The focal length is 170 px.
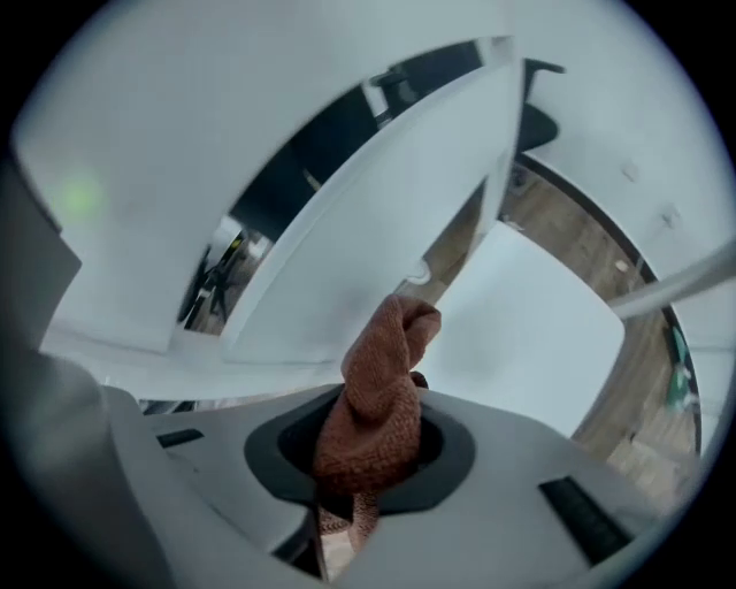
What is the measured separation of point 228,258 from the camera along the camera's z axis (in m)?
1.347

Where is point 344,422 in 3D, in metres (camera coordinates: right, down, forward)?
(-0.012, 0.065, 0.075)

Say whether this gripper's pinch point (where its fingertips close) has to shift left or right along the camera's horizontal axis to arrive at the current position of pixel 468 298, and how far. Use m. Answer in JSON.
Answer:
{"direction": "right", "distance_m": 0.191}

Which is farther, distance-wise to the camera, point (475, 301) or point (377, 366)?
point (475, 301)

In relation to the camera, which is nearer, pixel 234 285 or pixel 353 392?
pixel 353 392

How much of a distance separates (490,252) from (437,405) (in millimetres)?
329

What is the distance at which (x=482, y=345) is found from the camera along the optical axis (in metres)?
0.266

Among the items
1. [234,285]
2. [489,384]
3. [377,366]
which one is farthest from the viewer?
[234,285]

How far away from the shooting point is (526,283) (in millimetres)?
254

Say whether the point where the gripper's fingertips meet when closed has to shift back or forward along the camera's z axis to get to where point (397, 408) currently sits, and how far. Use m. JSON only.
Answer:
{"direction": "back", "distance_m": 0.037}

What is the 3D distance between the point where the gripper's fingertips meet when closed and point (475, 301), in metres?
0.274

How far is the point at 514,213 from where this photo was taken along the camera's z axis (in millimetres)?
628

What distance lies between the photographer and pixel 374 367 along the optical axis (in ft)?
0.297

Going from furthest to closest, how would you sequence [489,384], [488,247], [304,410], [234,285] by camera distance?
[234,285]
[488,247]
[489,384]
[304,410]

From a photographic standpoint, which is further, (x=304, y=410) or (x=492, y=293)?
(x=492, y=293)

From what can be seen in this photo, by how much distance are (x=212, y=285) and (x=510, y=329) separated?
5.319ft

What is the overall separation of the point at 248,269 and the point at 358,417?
1.487 m

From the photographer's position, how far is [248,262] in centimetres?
122.4

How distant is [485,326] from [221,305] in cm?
159.5

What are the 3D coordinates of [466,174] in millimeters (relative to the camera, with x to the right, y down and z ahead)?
(88, -107, 126)

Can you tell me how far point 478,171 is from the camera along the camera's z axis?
0.452ft

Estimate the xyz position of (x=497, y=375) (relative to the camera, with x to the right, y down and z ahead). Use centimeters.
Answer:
(22.1, 14.2, 24.2)

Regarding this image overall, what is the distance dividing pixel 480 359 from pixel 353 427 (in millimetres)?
279

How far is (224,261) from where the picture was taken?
134.2cm

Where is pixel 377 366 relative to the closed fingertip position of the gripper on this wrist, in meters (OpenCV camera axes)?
(0.012, -0.013, -0.016)

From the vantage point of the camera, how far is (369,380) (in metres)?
0.088

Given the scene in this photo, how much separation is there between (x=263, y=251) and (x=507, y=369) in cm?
147.3
